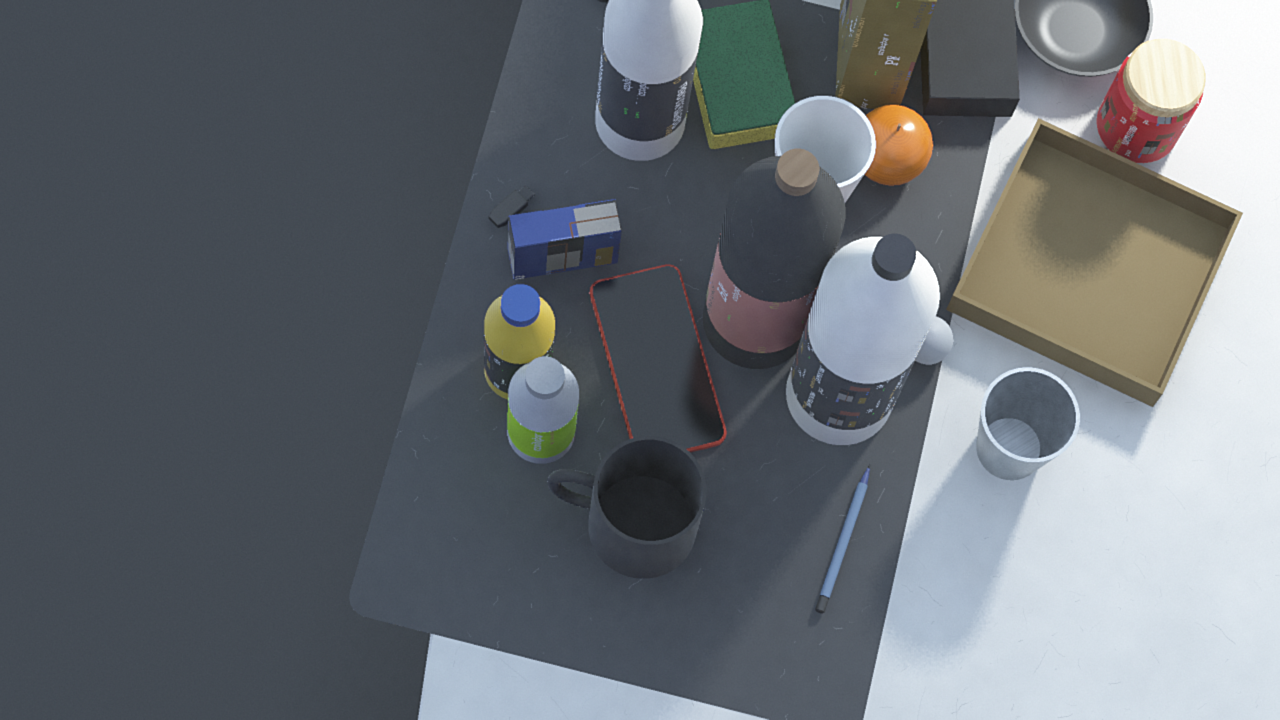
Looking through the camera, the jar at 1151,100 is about 2.15 meters away.
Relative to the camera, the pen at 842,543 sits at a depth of 2.12 meters.
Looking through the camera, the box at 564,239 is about 2.12 meters away.
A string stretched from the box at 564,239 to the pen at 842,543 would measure 0.33 meters.
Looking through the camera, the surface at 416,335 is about 2.88 meters away.
